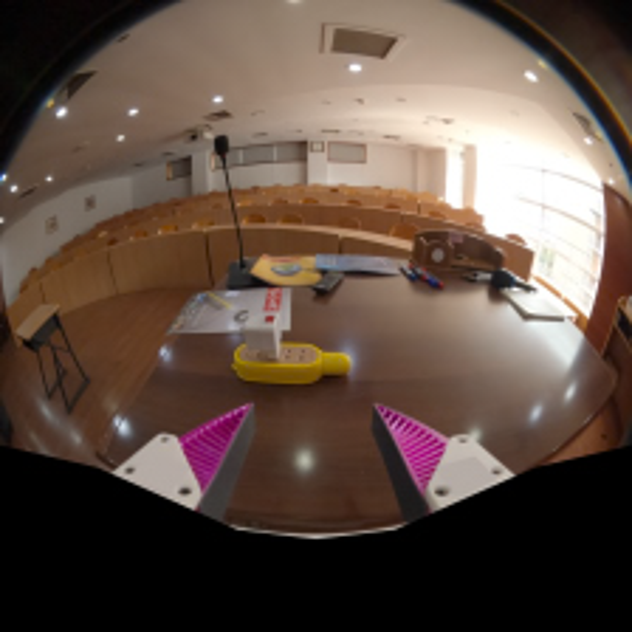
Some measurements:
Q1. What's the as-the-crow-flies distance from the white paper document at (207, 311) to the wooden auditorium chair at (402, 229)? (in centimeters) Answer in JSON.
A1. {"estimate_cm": 264.8}

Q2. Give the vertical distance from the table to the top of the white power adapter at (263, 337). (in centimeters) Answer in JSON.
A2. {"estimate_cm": 9.8}

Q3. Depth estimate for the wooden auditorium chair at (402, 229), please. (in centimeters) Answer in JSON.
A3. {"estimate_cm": 266.0}

